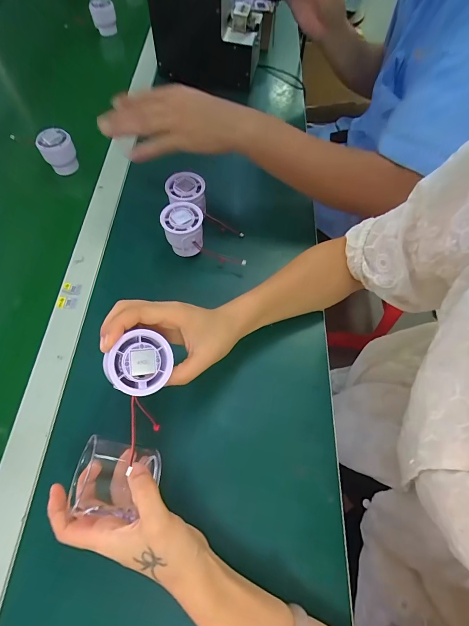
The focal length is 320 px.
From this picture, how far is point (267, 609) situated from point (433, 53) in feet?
1.89

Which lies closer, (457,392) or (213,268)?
(457,392)

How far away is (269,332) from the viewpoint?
399 millimetres

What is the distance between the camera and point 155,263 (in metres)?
0.45

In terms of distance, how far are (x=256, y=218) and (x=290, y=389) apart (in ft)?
0.99

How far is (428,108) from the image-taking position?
0.38m

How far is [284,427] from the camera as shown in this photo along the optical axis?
359mm

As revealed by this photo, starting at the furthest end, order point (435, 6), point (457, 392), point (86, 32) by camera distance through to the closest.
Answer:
point (86, 32), point (435, 6), point (457, 392)

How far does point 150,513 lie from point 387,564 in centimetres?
35.0

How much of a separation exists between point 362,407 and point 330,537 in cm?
20.1

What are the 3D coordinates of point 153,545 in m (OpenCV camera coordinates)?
(-0.057, 0.164, 0.228)

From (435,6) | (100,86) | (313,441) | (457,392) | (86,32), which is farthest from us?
(100,86)

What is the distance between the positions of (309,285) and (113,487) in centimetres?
27.2

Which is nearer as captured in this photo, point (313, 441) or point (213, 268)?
point (313, 441)

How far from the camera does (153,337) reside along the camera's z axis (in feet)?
0.89

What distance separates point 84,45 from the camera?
789 mm

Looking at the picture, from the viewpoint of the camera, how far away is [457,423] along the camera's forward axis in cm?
24.0

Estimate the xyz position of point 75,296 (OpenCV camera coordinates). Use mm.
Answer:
(-203, -20, 412)

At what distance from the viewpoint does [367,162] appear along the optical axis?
392 millimetres

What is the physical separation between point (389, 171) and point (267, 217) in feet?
0.65

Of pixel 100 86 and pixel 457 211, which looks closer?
pixel 457 211

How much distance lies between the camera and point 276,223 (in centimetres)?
54.5

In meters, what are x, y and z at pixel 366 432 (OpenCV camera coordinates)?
(0.183, 0.166, 0.449)
